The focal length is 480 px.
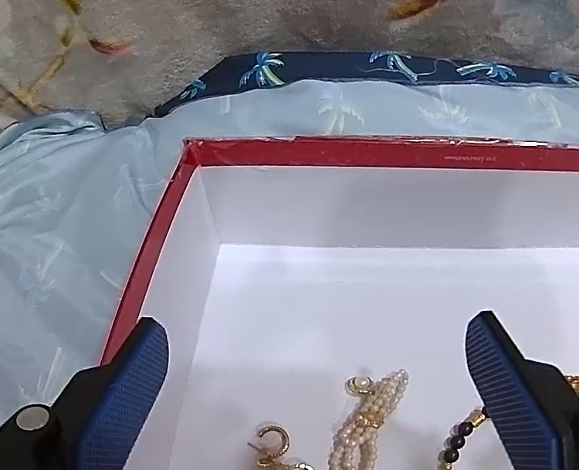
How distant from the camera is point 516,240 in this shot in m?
0.297

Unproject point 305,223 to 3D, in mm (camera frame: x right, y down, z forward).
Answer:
(10, -7, 302)

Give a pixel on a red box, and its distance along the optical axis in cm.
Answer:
(438,153), 25.2 cm

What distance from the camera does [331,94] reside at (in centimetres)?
34.3

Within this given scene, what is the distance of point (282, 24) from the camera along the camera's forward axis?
0.361 m

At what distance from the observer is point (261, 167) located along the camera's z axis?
273 millimetres

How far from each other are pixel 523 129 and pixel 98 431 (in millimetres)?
347

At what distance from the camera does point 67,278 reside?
0.309 m

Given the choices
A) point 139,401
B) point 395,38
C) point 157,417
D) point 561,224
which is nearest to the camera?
point 139,401

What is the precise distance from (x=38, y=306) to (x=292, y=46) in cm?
28.8

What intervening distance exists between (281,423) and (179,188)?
0.138m

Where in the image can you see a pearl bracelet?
(368,431)

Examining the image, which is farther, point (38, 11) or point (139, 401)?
point (38, 11)

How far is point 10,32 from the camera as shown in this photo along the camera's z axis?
13.74 inches

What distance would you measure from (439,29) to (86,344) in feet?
1.182

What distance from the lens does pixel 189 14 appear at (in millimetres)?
348

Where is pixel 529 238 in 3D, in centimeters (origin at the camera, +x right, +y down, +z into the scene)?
(16.2, 0.5, 29.4)

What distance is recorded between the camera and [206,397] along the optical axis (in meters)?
0.256

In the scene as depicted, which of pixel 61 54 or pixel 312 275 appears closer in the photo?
pixel 312 275
